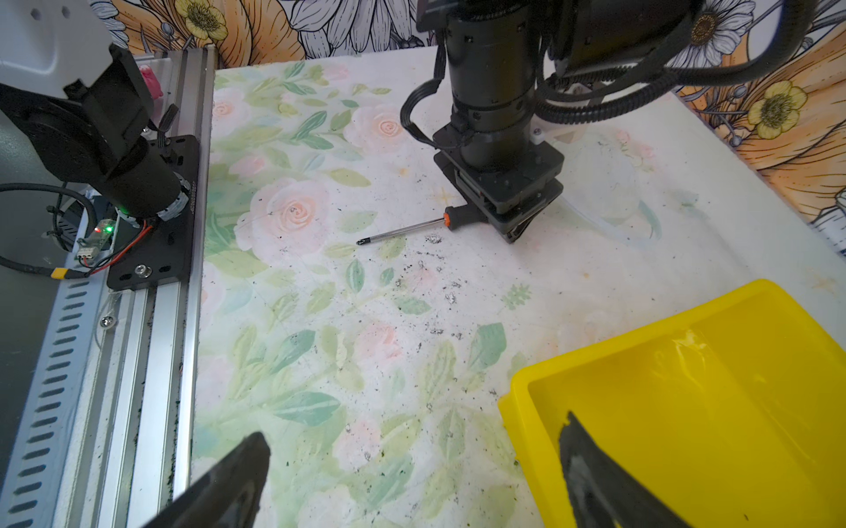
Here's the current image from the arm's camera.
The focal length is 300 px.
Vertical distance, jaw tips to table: 0.166 m
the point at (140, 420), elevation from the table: 0.000 m
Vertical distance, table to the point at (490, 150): 0.119 m
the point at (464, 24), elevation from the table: 0.191 m
